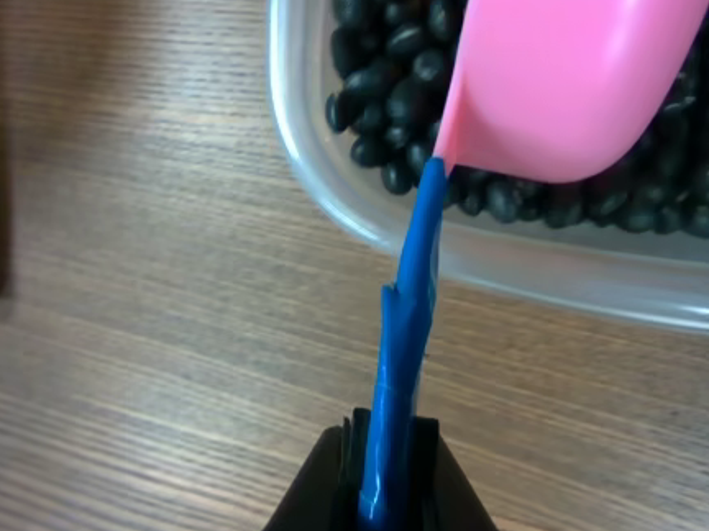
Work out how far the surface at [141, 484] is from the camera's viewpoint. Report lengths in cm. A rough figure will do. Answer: Somewhere near 24 cm.
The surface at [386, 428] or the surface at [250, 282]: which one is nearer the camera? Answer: The surface at [386, 428] is closest.
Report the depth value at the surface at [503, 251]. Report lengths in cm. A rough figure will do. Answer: The camera is 11 cm from the surface at [503, 251].
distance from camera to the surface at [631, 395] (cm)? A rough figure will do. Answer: Somewhere near 17 cm.
